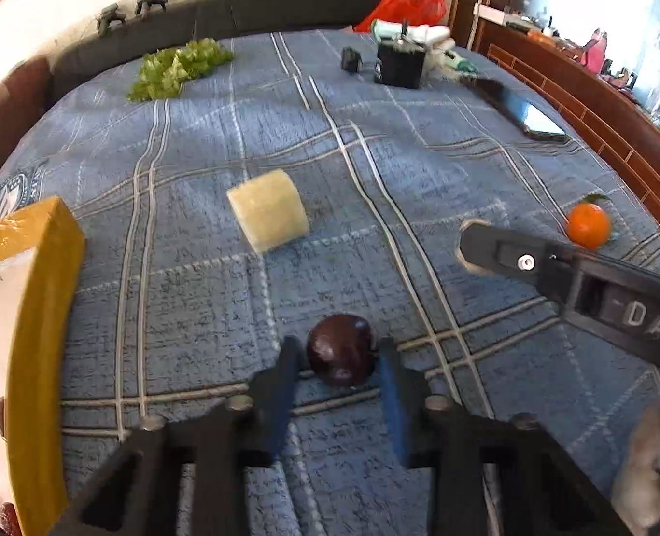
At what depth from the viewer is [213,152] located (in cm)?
20.3

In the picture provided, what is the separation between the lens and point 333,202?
0.176 meters

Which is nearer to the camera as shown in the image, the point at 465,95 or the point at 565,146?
the point at 565,146

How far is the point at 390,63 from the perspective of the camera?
0.870 feet

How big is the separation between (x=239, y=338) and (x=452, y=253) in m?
0.122

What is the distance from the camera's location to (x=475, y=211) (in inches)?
6.77

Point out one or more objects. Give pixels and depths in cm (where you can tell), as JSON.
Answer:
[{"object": "blue plaid cloth", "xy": [254, 310], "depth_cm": 13.6}, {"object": "black box", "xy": [399, 64], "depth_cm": 26.3}, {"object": "yellow box", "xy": [41, 330]}, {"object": "dark purple plum", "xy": [339, 350], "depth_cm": 10.7}, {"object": "pale cob chunk", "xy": [268, 211], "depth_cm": 13.5}]

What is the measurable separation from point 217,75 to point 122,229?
26.7 cm

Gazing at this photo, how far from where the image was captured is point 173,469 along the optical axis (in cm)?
5.7

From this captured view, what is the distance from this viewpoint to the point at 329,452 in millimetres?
101

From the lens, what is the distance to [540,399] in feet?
0.362

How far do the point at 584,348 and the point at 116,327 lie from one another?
266mm

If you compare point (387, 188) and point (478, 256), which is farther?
point (387, 188)

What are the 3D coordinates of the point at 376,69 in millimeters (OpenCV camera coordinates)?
(53, -231, 286)

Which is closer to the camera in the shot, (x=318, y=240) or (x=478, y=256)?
(x=478, y=256)

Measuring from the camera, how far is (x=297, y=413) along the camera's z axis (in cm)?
11.0

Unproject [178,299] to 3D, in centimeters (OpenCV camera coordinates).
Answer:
(-7.7, 1.6, 13.7)

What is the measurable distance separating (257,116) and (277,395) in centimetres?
20.6
